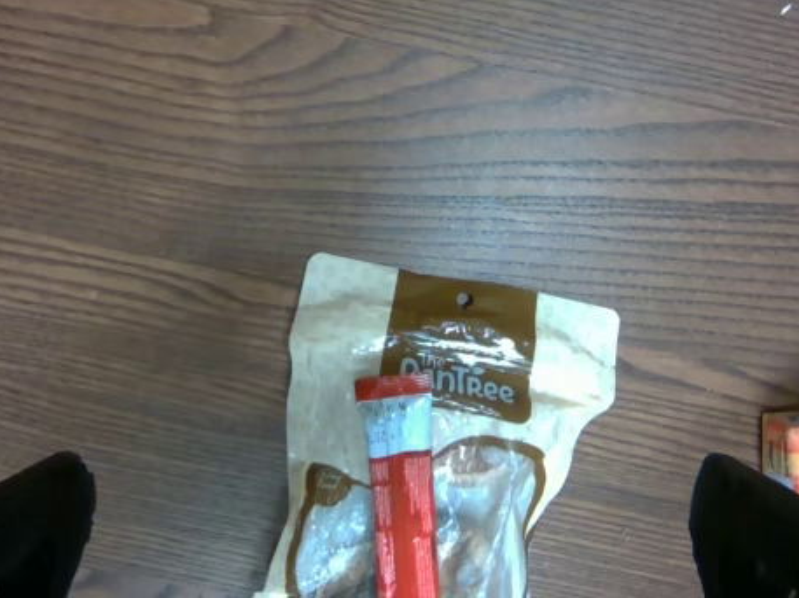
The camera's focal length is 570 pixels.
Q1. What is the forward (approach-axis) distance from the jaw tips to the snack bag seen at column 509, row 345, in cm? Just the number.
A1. 15.5

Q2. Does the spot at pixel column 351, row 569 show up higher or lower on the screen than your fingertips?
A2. lower

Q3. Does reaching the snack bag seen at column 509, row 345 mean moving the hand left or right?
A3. right

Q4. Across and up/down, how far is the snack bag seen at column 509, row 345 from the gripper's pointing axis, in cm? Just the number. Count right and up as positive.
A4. 5.8, -7.0

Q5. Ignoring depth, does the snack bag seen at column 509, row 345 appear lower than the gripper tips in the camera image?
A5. no

